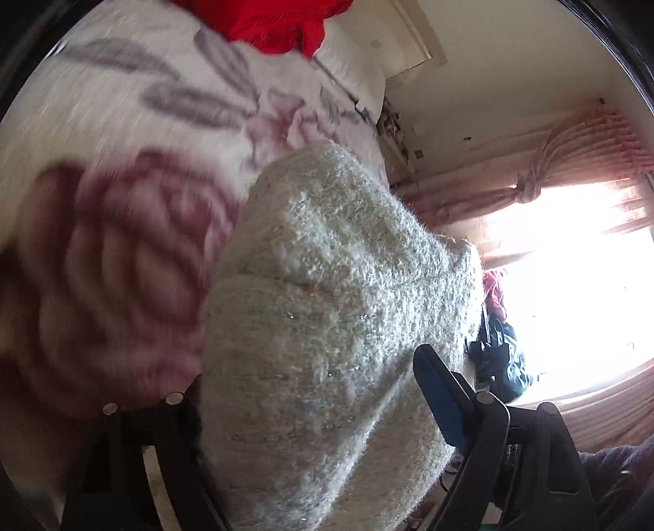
Input: At which pixel can you see the dark bag, and how far away, in cm?
Output: (498,360), 123.7 cm
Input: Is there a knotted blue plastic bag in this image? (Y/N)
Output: N
